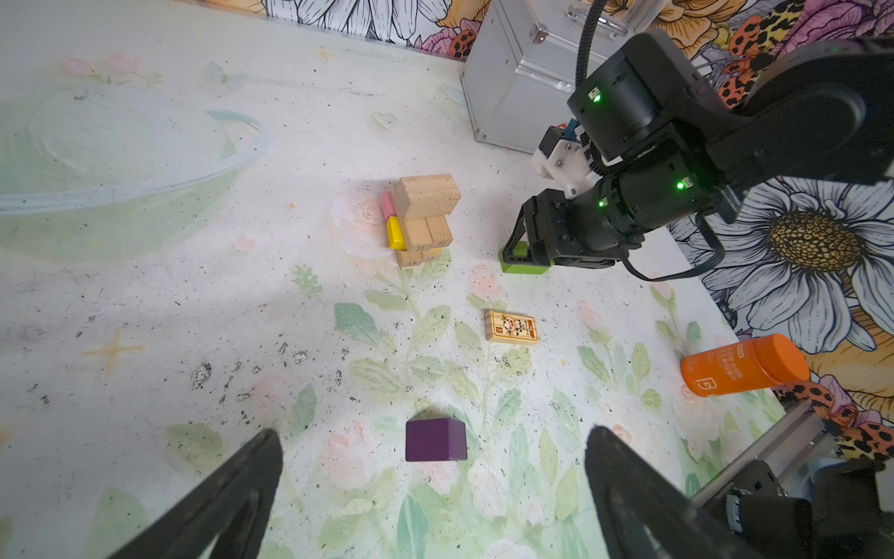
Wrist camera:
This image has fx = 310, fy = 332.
1. Which of these is nearer to the robot's fingertips: the yellow block at (396, 237) or the lime-green block at (510, 269)?
Should be the yellow block.
2. How far ahead of the fingertips is the purple block at (436, 437), measured along the gripper's pointing direction? (Unit: centimetres)
Close to 11.5 centimeters.
3. In this image, is the pink block at (386, 204) less than 60 centimeters from the tips of the fingers?
Yep.
4. Give the lateral move that would center the gripper on the purple block at (436, 437). (Unit: centimetres)
0.2 centimeters to the right.
